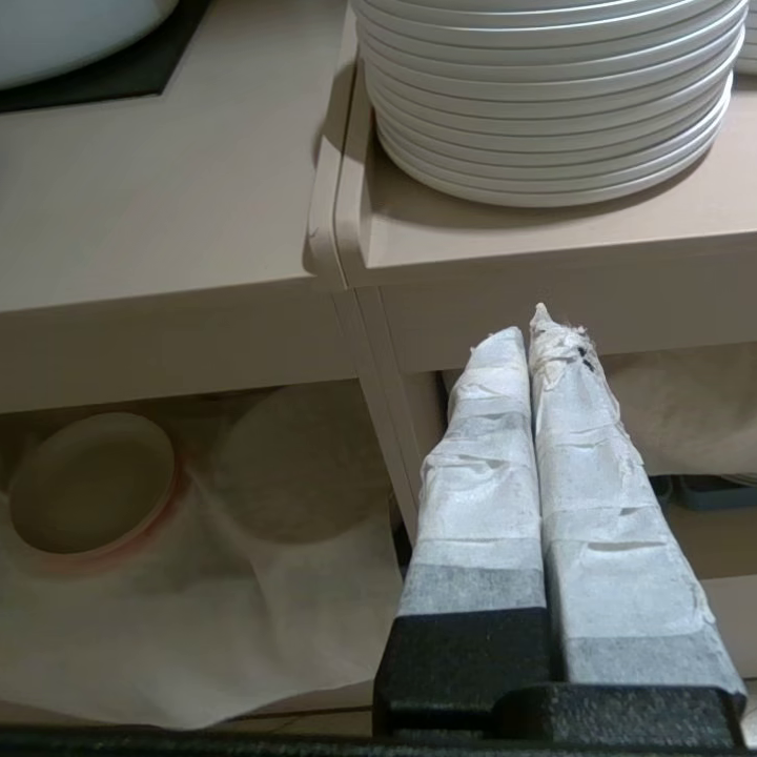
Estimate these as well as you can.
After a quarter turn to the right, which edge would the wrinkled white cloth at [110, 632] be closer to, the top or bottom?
top
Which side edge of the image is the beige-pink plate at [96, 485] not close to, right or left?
right
